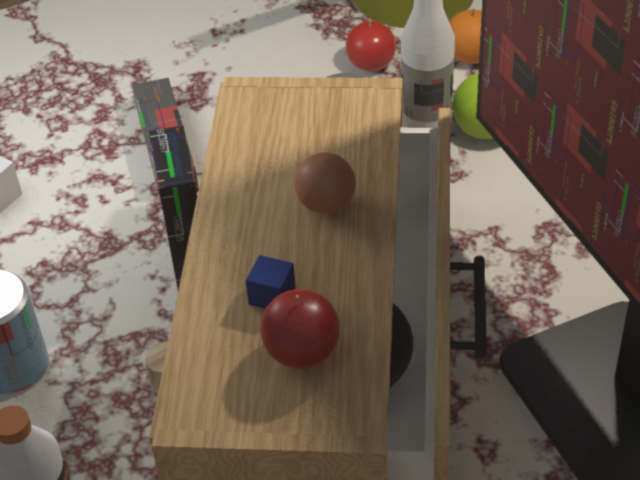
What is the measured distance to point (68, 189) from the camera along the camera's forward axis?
1474 millimetres

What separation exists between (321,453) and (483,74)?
1.492 ft

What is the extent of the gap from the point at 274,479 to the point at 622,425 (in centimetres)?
36.3

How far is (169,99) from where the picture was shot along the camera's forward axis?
1523mm

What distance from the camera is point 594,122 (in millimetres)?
1084

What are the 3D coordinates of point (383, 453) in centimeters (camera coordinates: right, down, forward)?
(4.9, 16.6, 98.9)

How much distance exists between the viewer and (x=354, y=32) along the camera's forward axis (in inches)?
61.79

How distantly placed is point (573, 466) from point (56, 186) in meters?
0.68

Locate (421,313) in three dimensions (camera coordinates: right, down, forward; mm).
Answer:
(103, 75, 1291)

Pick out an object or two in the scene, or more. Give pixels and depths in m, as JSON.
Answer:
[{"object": "box", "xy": [175, 190], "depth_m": 1.231}, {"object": "ball", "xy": [325, 183], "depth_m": 1.137}]

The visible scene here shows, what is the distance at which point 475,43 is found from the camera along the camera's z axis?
155.7 cm

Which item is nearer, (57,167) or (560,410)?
(560,410)

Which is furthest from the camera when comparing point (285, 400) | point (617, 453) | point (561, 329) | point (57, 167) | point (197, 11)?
point (197, 11)

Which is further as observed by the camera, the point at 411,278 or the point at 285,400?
the point at 411,278

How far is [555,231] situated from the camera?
1389mm

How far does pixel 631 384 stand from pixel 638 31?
0.38 m

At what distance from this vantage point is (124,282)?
136.7 cm

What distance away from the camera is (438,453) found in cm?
102.5
